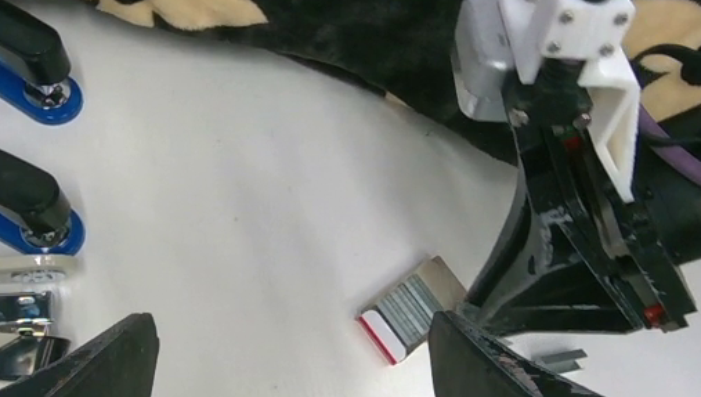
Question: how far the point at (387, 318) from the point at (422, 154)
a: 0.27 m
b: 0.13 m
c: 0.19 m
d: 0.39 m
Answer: b

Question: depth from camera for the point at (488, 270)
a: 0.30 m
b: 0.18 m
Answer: a

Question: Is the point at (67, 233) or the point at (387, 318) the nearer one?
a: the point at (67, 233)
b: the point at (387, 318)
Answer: a

